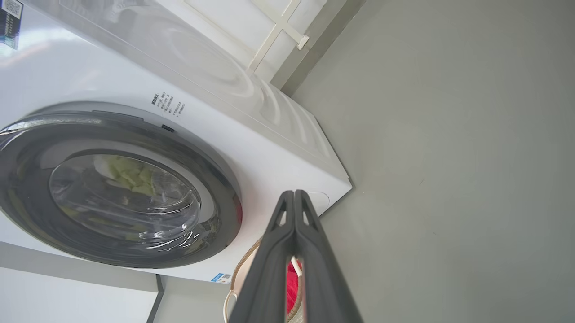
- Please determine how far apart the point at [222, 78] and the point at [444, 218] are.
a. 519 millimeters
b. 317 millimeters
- a. 519 millimeters
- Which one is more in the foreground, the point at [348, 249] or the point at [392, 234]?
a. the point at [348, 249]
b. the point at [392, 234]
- b. the point at [392, 234]
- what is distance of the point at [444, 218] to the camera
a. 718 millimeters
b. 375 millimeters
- b. 375 millimeters
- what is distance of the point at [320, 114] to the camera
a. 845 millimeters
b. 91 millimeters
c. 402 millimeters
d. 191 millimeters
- a. 845 millimeters
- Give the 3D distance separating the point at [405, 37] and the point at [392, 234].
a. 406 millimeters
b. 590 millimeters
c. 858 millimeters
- b. 590 millimeters
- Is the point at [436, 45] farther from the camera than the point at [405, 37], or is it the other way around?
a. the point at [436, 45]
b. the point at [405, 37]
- b. the point at [405, 37]
